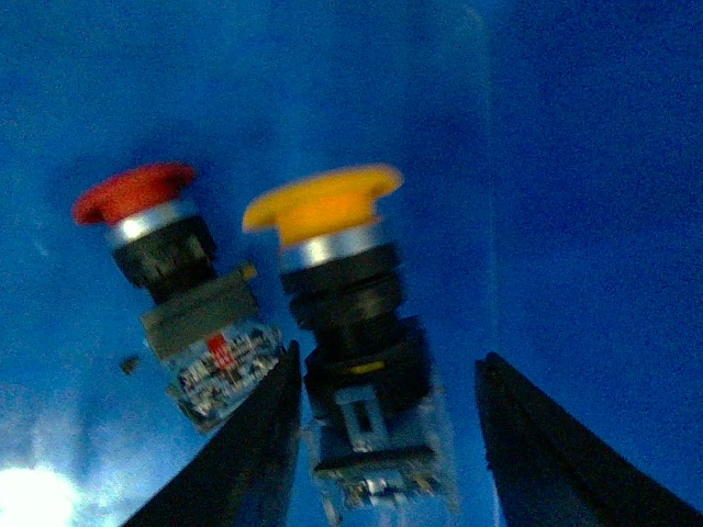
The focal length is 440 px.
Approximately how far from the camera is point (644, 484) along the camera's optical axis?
0.062m

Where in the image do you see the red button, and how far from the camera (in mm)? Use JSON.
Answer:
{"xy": [166, 276], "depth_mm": 121}

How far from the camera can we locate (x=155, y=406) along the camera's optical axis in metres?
0.135

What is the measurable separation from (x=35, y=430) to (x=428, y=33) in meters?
0.207

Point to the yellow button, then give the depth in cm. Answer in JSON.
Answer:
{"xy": [335, 309], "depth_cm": 9.7}

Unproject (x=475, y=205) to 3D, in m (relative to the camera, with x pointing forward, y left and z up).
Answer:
(0.187, -0.053, 0.027)

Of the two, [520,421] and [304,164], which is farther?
[304,164]

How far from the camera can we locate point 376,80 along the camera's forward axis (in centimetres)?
18.1

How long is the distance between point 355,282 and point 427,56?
138 millimetres

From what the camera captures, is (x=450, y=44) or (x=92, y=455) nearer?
(x=92, y=455)

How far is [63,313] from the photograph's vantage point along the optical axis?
0.426 ft

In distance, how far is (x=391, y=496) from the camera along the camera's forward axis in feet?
0.322

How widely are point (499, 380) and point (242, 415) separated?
0.050 m

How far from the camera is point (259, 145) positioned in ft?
0.519

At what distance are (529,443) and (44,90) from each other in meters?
0.164

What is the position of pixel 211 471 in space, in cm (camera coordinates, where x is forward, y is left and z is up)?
(6.5, 2.1, -3.0)

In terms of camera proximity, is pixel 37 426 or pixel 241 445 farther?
pixel 37 426

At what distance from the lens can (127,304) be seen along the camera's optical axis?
0.448 feet

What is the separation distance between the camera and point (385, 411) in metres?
0.095

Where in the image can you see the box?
(571, 165)
